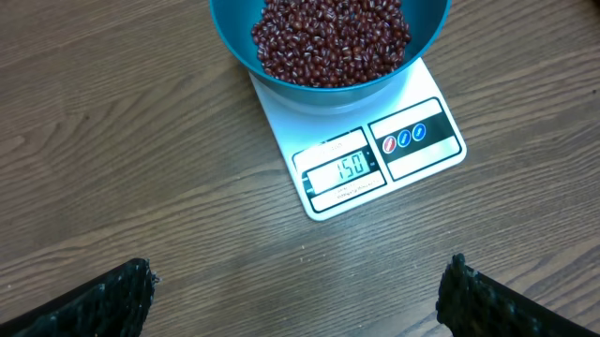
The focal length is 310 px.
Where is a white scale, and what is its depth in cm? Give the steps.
Location: (359, 153)
Endpoints: (280, 150), (436, 86)
Size in the image = √((436 − 280)² + (150 − 86)²) = 169 px
Real size ≈ 15.2 cm
Depth = focal length × real size / size in the image = 310 × 15.2 / 169 = 27.9 cm
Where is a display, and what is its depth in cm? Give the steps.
Location: (349, 168)
Endpoints: (311, 183), (366, 160)
Size in the image = √((366 − 311)² + (183 − 160)²) = 60 px
Real size ≈ 5.2 cm
Depth = focal length × real size / size in the image = 310 × 5.2 / 60 = 26.9 cm
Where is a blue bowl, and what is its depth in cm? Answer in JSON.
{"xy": [236, 13], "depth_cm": 24.3}
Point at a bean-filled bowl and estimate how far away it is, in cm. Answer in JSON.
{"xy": [323, 50], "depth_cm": 24.6}
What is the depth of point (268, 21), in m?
0.268
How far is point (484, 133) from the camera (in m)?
0.283
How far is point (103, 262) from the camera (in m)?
0.278
